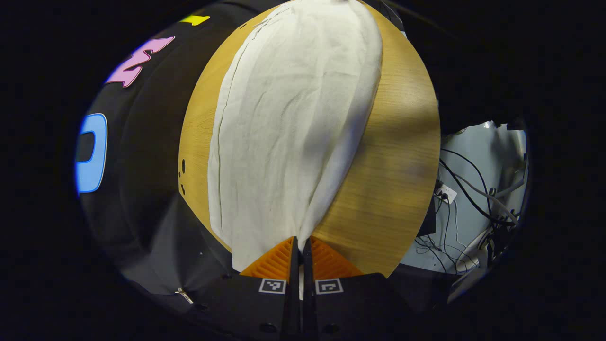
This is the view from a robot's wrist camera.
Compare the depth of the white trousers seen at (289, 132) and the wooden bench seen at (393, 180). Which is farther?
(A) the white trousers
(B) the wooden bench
A
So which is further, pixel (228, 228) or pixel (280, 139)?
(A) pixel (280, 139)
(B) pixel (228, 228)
B
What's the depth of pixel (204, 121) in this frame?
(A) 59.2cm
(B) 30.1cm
B
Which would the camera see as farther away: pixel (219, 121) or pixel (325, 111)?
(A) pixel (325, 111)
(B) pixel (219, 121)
B
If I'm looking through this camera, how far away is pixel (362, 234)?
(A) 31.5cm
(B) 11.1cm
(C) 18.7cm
B
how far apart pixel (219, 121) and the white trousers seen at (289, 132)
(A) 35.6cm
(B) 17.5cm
B
